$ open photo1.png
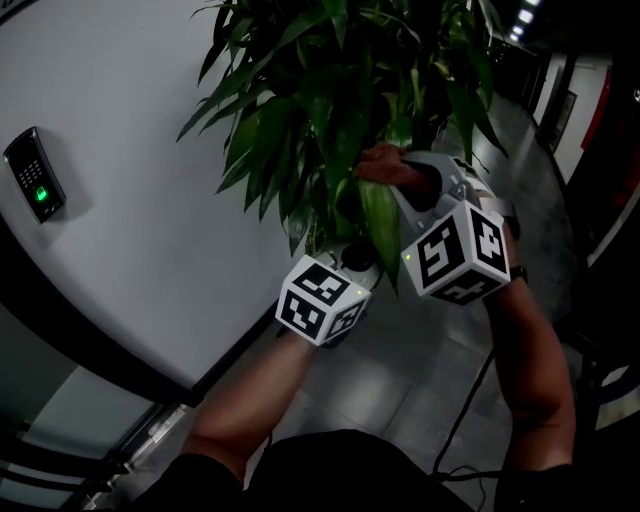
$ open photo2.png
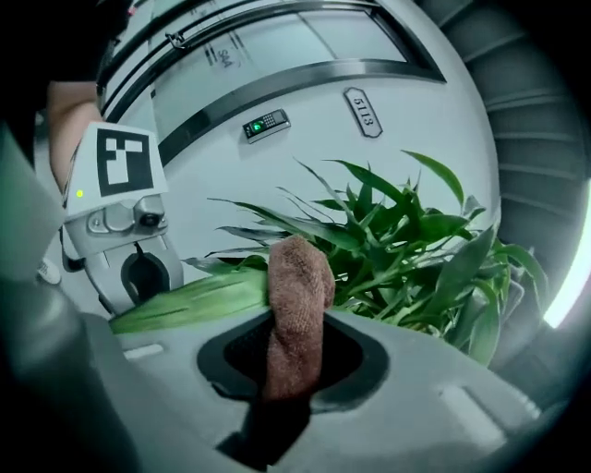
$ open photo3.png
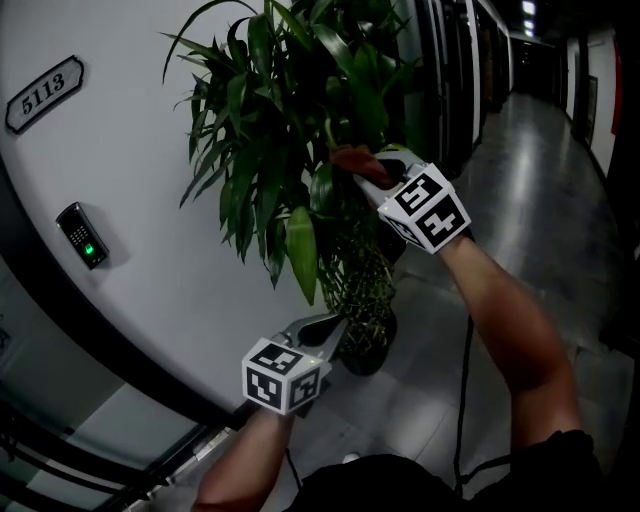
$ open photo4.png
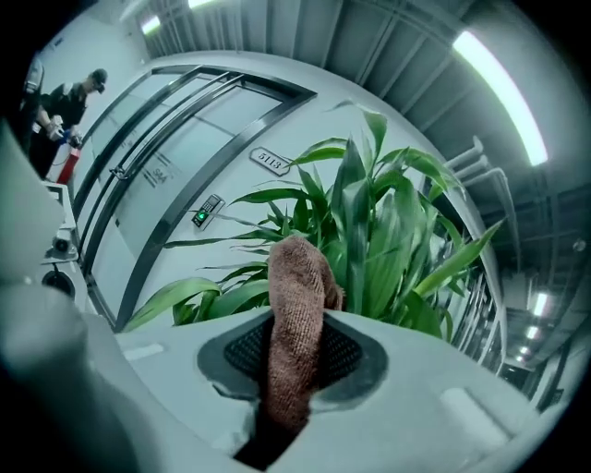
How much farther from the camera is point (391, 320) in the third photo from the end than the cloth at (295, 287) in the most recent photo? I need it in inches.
2.1

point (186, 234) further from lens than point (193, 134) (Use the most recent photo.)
no

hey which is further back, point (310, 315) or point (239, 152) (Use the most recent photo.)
point (239, 152)

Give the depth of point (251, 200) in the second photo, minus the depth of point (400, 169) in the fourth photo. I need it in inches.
15.7

